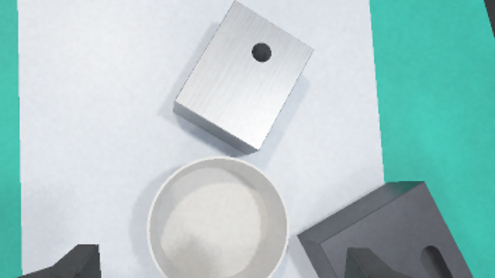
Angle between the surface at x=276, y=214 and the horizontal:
82 degrees
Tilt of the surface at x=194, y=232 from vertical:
90 degrees
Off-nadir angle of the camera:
15 degrees
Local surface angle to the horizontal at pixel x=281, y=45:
0 degrees
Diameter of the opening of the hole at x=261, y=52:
11 mm
